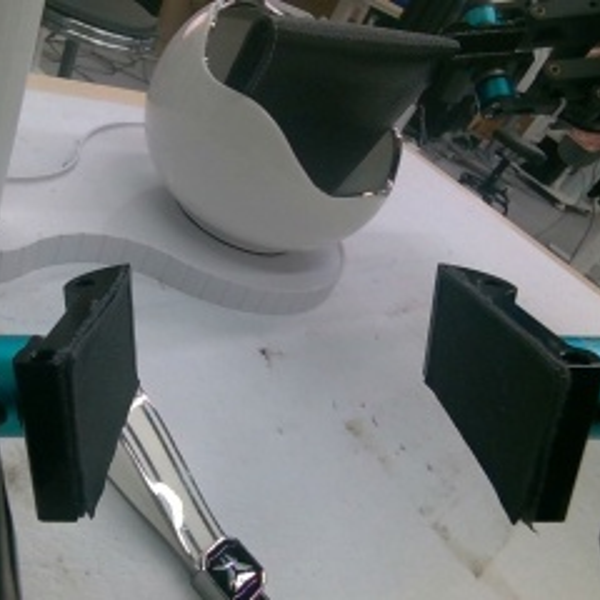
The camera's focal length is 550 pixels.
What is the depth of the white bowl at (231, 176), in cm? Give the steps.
True size ≈ 12.1 cm
Edges: (156, 72), (359, 226)
Size in pixels = √((359 − 156)² + (226 − 72)²) = 255 px
Distance = focal length × true size / size in pixels = 550 × 12.1 / 255 = 26.1 cm
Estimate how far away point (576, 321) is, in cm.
47.5
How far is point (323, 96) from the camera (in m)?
0.229
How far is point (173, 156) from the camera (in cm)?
25.2
